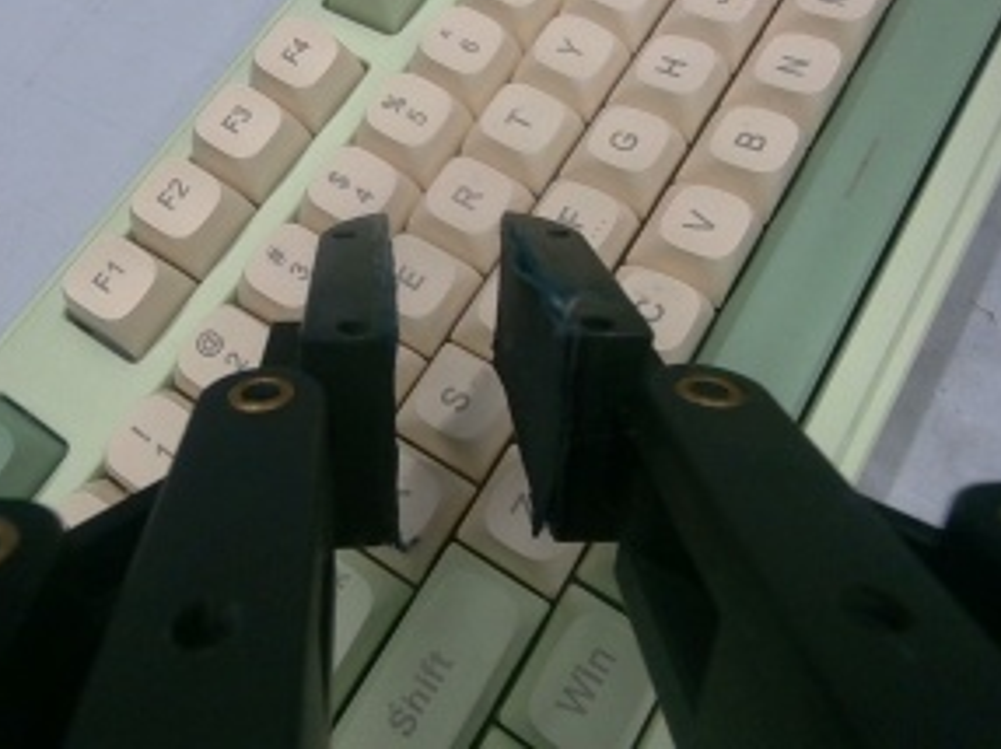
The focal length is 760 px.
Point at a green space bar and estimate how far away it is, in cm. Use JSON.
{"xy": [775, 337], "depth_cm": 12.0}
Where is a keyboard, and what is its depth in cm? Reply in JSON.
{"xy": [733, 85], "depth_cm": 14.2}
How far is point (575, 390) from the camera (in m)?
0.081
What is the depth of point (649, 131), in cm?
13.6
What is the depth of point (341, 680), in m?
0.110
